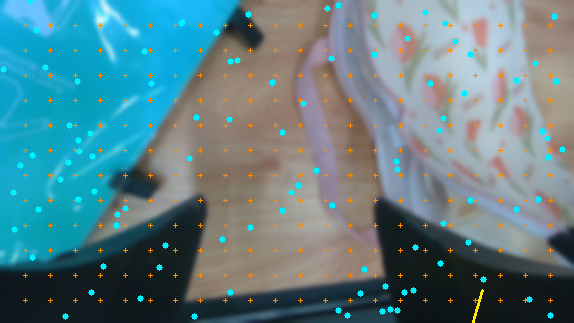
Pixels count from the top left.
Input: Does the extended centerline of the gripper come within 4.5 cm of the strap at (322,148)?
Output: No.
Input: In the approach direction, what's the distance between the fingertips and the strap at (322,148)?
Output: About 10.1 cm.
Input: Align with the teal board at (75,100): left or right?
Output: Left.
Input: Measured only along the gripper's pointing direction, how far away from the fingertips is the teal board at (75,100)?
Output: About 5.8 cm.
